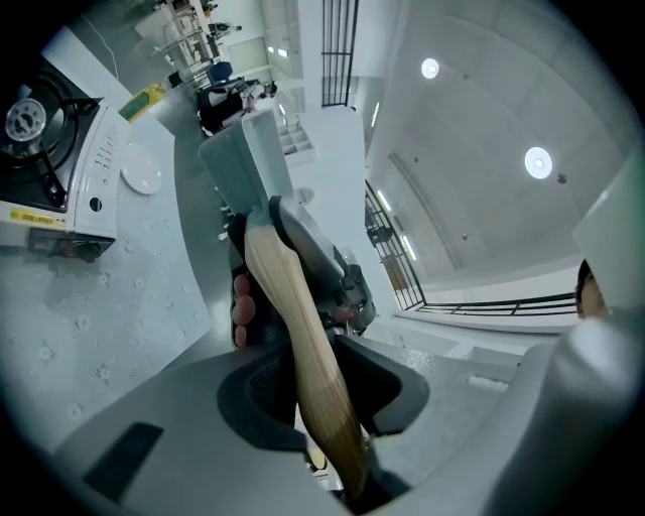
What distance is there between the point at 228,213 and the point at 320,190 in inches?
65.98

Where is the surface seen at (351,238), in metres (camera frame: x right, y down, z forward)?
(0.490, -0.374, 2.469)

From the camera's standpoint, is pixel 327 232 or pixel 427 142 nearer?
pixel 327 232

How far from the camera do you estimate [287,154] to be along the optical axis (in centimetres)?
243.8

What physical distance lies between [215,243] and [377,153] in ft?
21.589

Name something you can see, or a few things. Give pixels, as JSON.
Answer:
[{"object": "handle", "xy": [302, 342]}, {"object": "plate", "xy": [141, 169]}]

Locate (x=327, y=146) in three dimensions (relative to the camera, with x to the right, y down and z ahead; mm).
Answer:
(118, -2424, 2785)

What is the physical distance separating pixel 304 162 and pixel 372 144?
161.69 inches

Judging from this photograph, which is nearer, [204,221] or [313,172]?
[204,221]

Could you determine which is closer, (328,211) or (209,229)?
(209,229)

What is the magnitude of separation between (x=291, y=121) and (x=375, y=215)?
337.7 cm

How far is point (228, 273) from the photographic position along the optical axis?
2.086 meters

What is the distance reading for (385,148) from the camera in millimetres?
5010

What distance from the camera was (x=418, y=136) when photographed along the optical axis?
3728 millimetres

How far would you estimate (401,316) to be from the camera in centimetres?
309.3

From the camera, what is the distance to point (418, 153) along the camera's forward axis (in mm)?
4095

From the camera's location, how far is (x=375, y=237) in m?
4.376

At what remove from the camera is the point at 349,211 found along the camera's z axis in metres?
2.513
